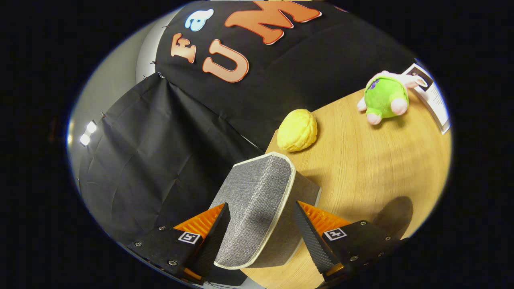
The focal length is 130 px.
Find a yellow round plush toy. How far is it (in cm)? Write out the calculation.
Pixel: (297, 133)
Endpoints: (278, 130), (317, 130)
Size in the image = 317 - 278 = 39 px
Real size: about 13.1 cm
Depth = focal length * real size / size in the image = 130 * 13.1 / 39 = 43.7 cm
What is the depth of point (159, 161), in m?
0.723
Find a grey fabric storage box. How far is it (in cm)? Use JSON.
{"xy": [265, 185], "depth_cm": 19.7}
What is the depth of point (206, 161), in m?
0.860
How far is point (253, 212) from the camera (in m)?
0.175
